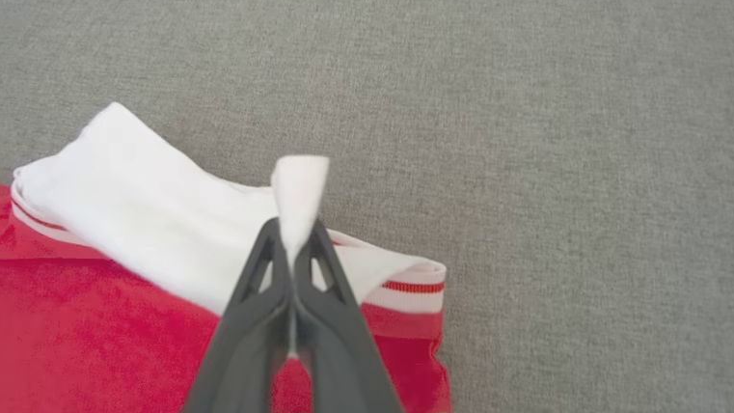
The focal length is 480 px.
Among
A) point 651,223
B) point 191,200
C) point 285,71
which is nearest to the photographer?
point 191,200

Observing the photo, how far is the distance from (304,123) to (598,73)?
0.136 m

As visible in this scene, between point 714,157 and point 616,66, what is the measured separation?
0.057m

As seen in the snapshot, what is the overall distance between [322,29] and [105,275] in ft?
0.522

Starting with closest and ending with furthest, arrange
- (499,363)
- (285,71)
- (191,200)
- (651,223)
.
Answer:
(191,200) → (499,363) → (651,223) → (285,71)

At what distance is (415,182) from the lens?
0.203 metres

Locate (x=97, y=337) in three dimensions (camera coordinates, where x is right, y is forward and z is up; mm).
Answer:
(-108, 176, -53)

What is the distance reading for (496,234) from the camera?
7.64 inches

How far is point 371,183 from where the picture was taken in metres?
0.203

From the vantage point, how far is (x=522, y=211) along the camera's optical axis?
0.650ft

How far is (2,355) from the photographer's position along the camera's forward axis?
0.174 meters

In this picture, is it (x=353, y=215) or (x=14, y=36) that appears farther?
(x=14, y=36)

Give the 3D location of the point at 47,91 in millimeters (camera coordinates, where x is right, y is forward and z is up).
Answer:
(-168, 230, 62)

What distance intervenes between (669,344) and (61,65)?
0.307 metres

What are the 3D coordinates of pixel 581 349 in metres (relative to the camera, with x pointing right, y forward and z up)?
(0.076, 0.176, -0.051)

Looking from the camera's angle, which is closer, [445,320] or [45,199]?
[45,199]

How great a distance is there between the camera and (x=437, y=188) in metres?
0.202

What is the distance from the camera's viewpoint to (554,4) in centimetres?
25.0

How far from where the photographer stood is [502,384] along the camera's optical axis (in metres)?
0.172

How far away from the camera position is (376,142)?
21.2 centimetres

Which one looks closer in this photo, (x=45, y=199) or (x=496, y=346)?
(x=45, y=199)

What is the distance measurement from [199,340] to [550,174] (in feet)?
0.517

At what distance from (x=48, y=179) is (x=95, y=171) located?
0.67 inches
